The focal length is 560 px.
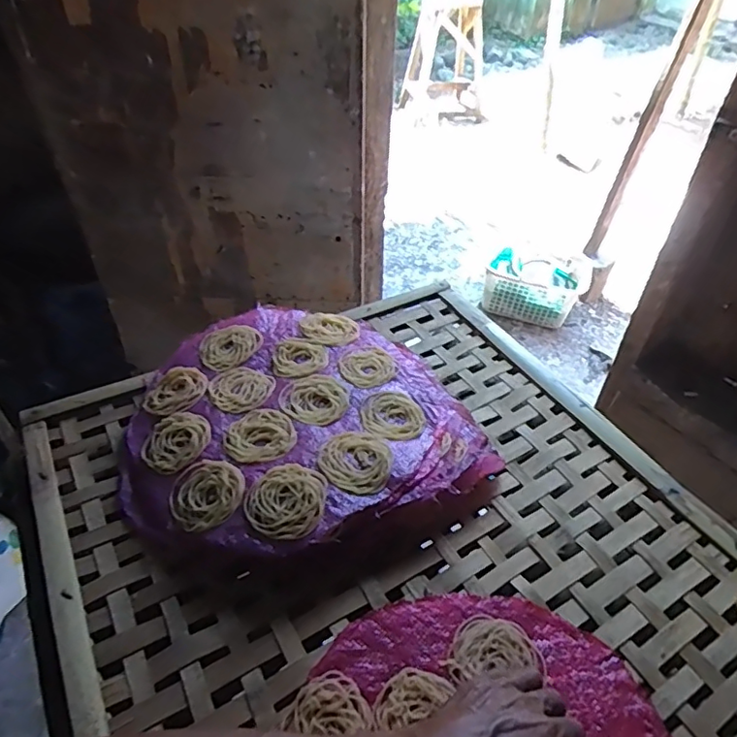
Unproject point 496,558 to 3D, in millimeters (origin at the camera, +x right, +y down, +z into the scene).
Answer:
(127, 188, 554)

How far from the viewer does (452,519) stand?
58.8cm

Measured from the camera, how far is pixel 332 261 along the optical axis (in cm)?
142.8

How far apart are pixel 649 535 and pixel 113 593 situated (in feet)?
1.708

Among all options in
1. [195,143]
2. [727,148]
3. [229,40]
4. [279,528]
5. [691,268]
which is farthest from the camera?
[195,143]

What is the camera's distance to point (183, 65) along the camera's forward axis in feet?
3.541

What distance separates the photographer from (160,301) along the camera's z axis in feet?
4.907

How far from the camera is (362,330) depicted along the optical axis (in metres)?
0.749

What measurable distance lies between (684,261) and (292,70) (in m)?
0.817

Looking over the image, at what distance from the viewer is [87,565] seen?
52.2 centimetres

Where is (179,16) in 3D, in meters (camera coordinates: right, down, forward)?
(-0.344, -0.644, 1.020)

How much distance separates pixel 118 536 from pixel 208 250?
3.303ft

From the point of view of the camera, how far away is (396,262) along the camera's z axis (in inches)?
100.82

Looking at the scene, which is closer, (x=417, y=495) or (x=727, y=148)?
(x=417, y=495)

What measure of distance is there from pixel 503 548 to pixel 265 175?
1.032 m

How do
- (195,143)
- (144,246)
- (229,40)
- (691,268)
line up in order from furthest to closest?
(144,246) → (195,143) → (229,40) → (691,268)

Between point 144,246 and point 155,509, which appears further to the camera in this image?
point 144,246

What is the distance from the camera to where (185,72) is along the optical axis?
108.9 cm

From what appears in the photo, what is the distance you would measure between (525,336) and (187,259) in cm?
139.9

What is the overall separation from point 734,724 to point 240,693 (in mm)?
399

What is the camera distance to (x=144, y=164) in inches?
47.92

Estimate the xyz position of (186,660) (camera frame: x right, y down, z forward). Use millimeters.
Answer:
(-151, 243, 464)

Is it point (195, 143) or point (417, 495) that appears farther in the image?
point (195, 143)
